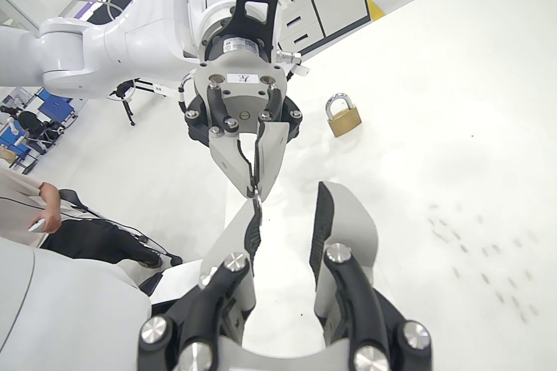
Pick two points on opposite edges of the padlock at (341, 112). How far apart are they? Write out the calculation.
Real size: about 4.1 cm
Opposite edges: (328, 120), (354, 106)
Size in pixels = sqrt((354 - 328)^2 + (120 - 106)^2) = 30 px
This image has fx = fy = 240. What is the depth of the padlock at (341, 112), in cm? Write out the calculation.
Distance = focal length * real size / size in pixels = 240 * 4.1 / 30 = 32.8 cm
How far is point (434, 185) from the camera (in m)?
0.256
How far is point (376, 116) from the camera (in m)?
0.347
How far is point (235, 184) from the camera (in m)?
0.155
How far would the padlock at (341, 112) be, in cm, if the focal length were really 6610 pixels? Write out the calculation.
Distance = focal length * real size / size in pixels = 6610 * 4.1 / 30 = 903.4 cm
